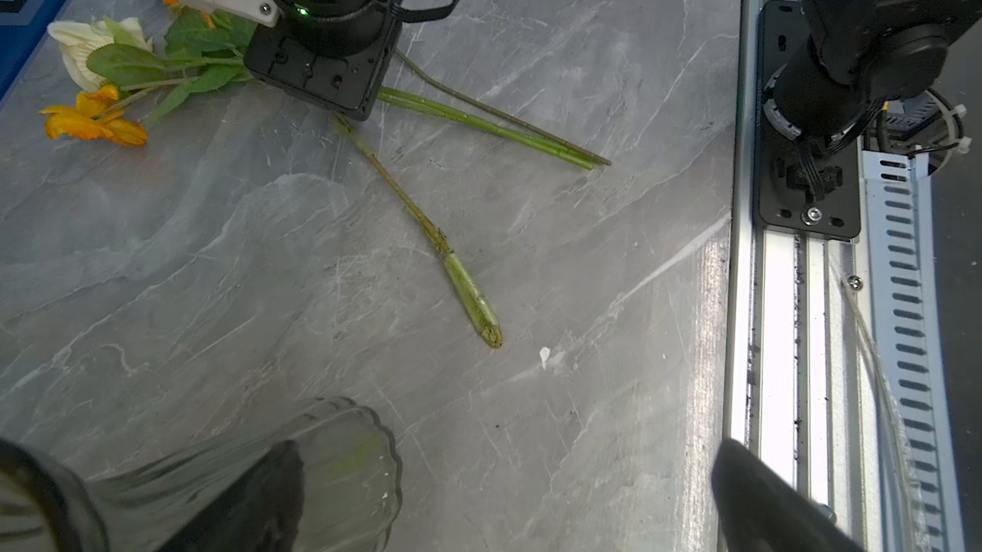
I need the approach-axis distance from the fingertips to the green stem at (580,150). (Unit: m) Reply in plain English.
Looking down the gripper's axis, the fingertips are behind the green stem at (580,150) by 0.270 meters.

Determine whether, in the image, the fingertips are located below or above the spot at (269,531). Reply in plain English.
In the image, the fingertips are above the spot at (269,531).

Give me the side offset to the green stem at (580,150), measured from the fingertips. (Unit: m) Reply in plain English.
In the left-right direction, the green stem at (580,150) is displaced from the claw by 0.063 meters to the right.

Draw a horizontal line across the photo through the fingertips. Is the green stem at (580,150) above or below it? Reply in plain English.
In the photo, the green stem at (580,150) is above the fingertips.

